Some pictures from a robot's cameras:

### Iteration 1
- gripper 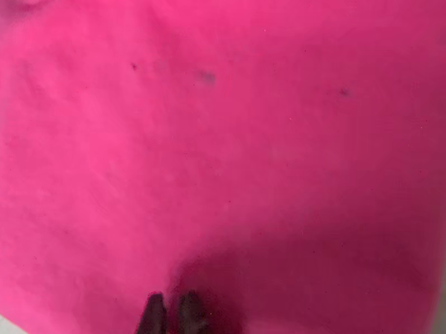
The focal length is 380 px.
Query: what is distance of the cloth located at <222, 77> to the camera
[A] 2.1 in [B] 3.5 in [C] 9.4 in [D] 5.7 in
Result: [B]
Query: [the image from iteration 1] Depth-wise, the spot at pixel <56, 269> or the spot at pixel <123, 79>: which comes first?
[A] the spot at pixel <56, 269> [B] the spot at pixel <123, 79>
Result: [B]

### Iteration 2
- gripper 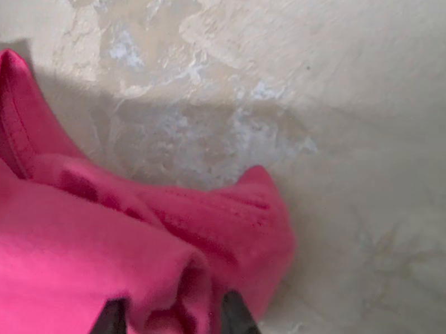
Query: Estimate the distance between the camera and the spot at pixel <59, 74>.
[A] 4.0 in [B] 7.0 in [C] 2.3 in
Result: [B]
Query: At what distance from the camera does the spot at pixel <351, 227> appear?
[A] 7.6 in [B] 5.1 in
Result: [B]
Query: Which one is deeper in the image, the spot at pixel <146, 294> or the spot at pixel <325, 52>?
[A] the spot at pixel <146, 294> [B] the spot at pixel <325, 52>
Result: [B]
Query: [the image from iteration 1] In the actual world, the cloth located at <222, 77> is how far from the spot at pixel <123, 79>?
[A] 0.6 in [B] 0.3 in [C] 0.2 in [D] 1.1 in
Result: [D]
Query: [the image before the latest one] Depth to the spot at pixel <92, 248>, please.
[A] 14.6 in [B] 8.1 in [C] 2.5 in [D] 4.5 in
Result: [D]

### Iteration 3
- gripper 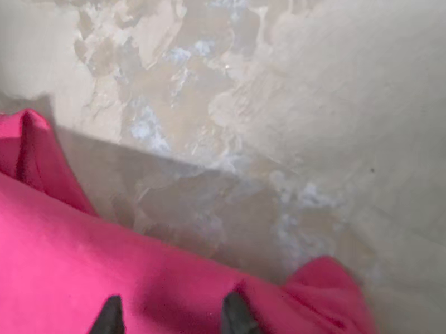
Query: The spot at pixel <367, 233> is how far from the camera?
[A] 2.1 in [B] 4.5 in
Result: [B]
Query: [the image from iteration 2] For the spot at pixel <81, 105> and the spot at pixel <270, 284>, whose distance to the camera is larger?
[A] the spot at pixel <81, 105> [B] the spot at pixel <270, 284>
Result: [A]

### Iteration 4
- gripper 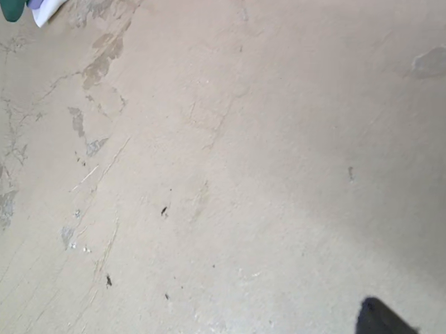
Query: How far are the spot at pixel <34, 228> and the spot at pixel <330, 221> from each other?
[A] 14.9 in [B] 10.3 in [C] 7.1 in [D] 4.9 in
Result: [B]
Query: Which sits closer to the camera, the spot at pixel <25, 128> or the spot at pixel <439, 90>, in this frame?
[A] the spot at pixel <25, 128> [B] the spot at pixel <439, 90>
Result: [B]
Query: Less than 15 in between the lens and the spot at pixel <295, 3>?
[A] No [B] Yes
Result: [B]
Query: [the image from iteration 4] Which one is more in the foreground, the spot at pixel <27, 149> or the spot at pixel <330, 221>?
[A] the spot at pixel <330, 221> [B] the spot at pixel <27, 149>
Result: [A]
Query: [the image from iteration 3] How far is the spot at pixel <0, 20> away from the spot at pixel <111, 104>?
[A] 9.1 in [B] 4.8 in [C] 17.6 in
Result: [B]
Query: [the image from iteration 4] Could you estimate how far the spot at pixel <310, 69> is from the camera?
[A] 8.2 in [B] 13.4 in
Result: [A]
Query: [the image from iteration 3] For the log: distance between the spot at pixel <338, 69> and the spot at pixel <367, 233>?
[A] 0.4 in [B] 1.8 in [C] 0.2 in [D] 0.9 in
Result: [B]
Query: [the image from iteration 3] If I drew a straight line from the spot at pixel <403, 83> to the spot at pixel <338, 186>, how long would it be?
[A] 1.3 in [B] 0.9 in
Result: [A]
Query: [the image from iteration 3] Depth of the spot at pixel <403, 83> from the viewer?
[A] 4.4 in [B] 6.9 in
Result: [A]
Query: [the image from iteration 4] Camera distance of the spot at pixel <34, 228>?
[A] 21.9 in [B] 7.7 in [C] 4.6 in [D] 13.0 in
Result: [D]
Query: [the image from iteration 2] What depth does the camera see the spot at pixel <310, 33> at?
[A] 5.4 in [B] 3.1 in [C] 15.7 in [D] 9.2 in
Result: [A]
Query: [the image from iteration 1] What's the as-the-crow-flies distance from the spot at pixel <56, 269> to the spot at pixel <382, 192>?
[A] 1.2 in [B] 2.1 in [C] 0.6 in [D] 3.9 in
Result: [D]
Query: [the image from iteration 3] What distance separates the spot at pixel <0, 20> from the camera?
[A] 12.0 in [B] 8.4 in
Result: [B]
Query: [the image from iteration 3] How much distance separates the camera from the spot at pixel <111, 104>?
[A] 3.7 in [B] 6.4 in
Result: [B]
